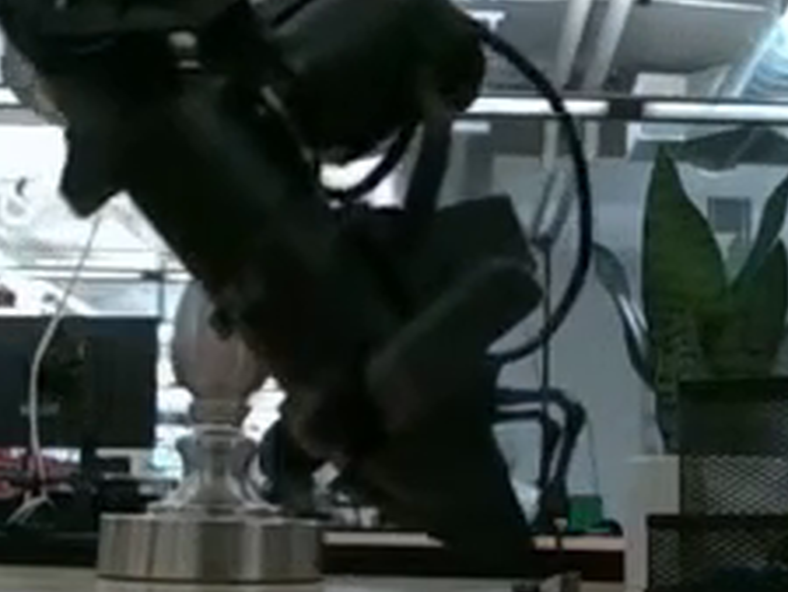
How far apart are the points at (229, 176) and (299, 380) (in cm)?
7.3
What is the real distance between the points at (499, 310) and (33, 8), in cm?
18.9
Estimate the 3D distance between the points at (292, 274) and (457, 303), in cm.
8.0
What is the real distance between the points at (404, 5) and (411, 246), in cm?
8.5
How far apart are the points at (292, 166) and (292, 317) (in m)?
0.055
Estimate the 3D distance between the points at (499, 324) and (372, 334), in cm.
3.7
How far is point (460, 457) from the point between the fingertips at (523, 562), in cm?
5.0
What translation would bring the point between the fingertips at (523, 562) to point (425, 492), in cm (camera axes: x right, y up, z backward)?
-3.6, 2.8, 3.0
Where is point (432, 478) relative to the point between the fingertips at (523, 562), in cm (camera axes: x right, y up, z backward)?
-3.4, 3.3, 2.8
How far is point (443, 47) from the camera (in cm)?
41.0
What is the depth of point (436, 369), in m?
0.328
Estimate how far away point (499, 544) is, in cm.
41.1
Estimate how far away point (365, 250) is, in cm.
40.8
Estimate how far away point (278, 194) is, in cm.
39.4
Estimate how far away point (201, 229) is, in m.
0.394
